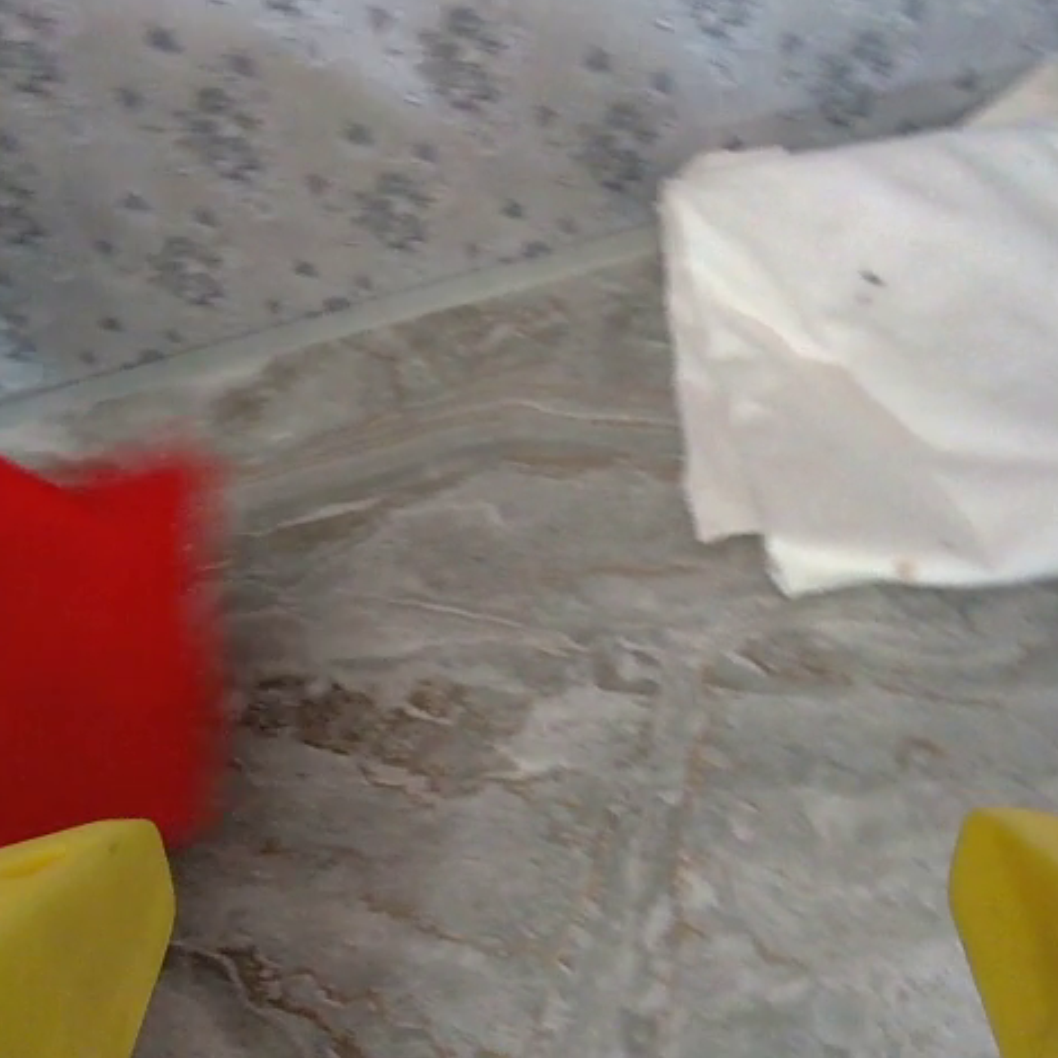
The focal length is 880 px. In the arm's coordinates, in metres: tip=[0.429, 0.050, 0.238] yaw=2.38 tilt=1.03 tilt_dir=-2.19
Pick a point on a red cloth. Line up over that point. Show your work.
Red cloth: at (23, 653)
Spot straight below the gripper: (727, 1008)
Error right in the image ≈ -0.187 m
Error up in the image ≈ 0.091 m
Image right, in the arm's axes = (cos(yaw), sin(yaw)) = (cos(2.38), sin(2.38)) = (-0.724, 0.690)
Image up, in the arm's axes = (-sin(yaw), cos(yaw)) = (-0.690, -0.724)
Move = error right × image right + error up × image up = -0.187 × (-0.724, 0.690) + 0.091 × (-0.690, -0.724) = (0.073, -0.195) m
Goal = tip + move = (0.429, 0.050) + (0.073, -0.195) = (0.502, -0.145) m
Length of the move = √(0.073² + (-0.195)²) = 0.208 m
Lined up before moving (within 0.02 m)? 0.208 ≥ 0.02, so no
